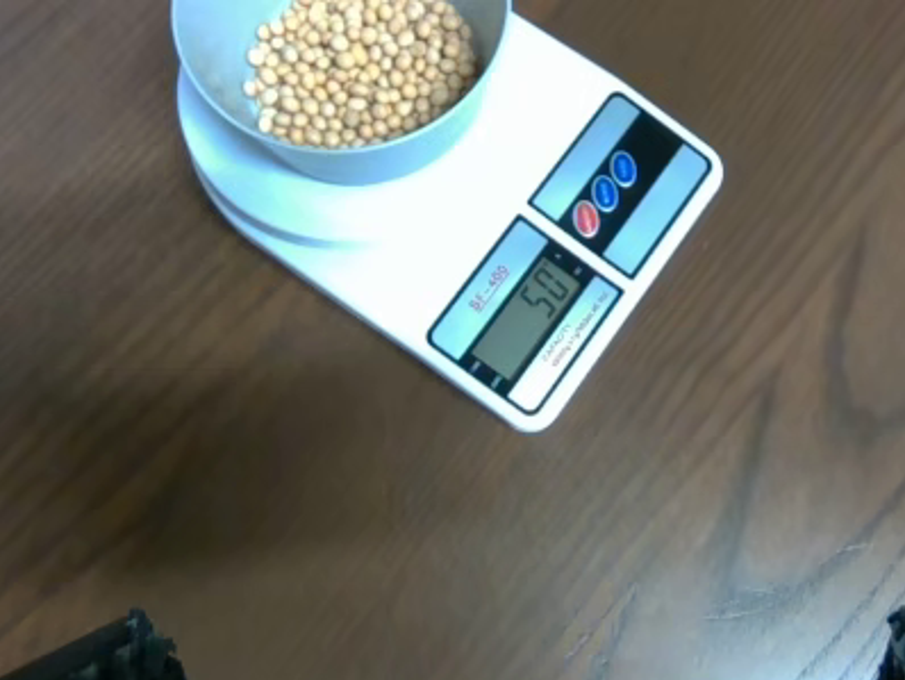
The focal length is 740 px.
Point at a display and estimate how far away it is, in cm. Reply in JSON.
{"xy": [544, 294], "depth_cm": 30.7}
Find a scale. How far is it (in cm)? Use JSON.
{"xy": [494, 253], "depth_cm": 30.7}
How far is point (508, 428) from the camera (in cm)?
31.3
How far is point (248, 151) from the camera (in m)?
0.291
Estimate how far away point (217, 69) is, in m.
0.266
